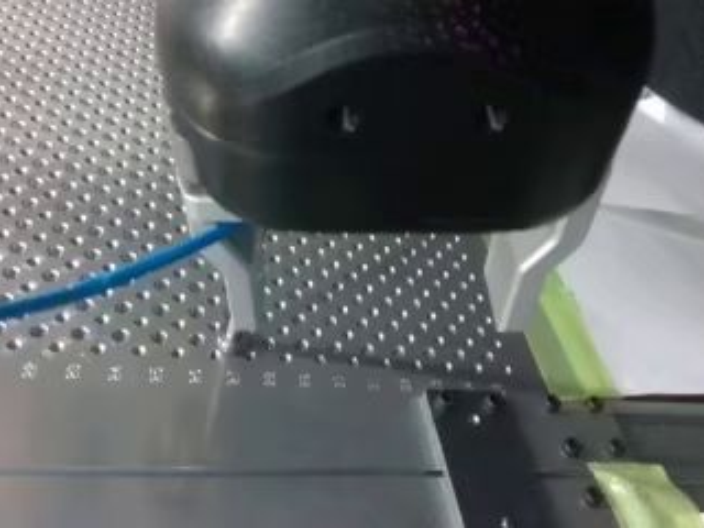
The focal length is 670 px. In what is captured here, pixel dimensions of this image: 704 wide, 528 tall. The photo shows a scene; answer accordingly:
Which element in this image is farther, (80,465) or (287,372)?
(287,372)

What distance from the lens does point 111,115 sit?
1.619 feet

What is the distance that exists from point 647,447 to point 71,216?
37.7 cm

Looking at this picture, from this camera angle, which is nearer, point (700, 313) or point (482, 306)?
point (482, 306)

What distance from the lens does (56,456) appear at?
29.6cm

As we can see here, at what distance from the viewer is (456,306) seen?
444 millimetres

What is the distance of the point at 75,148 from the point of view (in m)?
0.456

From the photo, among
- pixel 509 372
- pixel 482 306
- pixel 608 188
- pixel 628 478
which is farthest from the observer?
pixel 608 188

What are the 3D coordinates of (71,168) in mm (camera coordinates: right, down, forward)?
(-186, -64, 442)

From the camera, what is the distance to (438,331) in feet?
1.390

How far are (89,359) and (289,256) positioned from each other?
14.6 centimetres

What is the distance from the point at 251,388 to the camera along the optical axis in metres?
0.353

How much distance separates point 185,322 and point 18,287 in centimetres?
9.1

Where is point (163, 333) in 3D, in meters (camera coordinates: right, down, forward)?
(-0.103, 0.038, 0.363)

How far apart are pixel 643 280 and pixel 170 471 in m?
0.392

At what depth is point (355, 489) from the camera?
32.6 cm

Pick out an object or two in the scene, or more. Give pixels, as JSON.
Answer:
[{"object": "cable", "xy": [75, 291]}]

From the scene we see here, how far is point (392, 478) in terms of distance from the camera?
33.7cm
